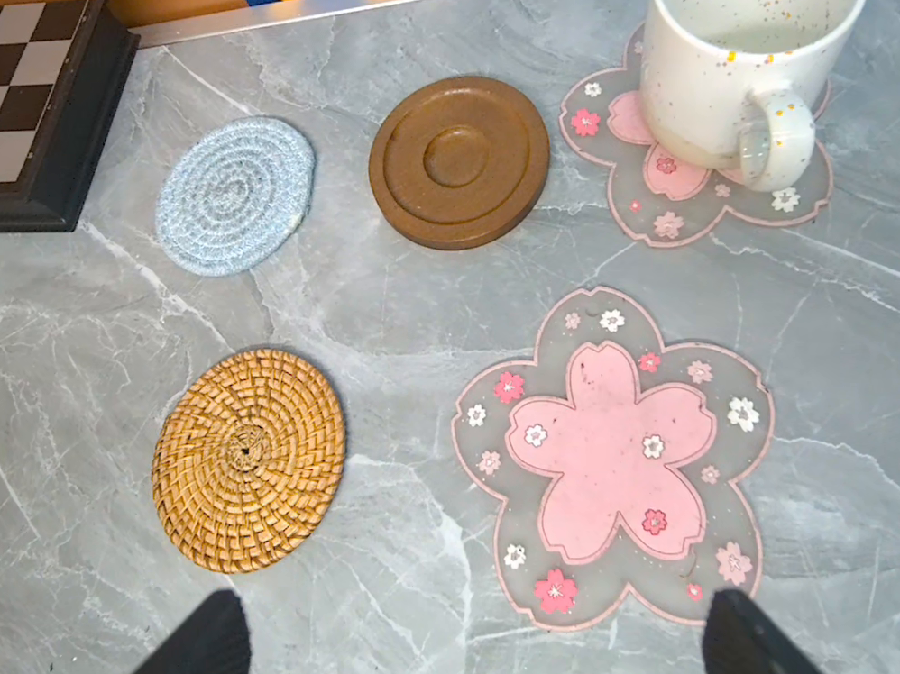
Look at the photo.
Query: After a quarter turn clockwise, is the speckled cup above or below the rattan round?
A: above B: below
Result: B
Query: Numbering the items starting from the image's left edge, which gets number 1, the blue spiral or the speckled cup?
A: the speckled cup B: the blue spiral
Result: B
Query: After a pan to centre the rattan round that stops halfway, on which side of centre does the rattan round remain, right or left?
A: left B: right
Result: A
Query: As seen from the camera, a string stretched from the gripper to the blue spiral would run in which direction, left or right?
A: right B: left
Result: B
